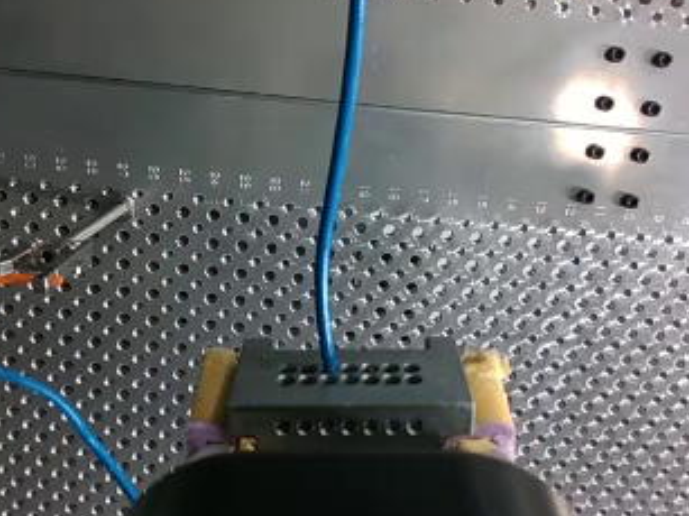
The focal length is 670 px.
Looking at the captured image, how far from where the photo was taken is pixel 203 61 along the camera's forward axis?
1.404 feet

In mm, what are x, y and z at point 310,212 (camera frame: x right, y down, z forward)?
(-23, -31, 455)

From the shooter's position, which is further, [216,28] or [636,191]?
[636,191]

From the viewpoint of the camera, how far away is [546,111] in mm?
439

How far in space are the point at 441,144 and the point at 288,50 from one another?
0.374 feet

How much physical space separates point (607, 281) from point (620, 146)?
9.3cm

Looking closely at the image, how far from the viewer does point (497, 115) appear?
43.9 cm

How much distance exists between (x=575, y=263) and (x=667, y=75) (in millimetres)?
133

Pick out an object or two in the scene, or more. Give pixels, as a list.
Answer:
- dark perforated connector (353, 404)

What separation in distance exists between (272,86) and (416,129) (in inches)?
3.78

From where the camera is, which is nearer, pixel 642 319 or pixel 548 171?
pixel 548 171

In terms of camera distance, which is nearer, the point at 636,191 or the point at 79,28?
the point at 79,28

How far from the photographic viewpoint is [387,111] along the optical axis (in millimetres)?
438

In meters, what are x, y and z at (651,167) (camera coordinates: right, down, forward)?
(0.203, -0.060, 0.450)

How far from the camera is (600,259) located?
46.7 centimetres

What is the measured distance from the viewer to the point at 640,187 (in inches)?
17.83

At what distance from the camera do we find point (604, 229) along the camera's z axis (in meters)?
0.461

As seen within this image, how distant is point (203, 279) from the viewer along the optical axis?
468 millimetres
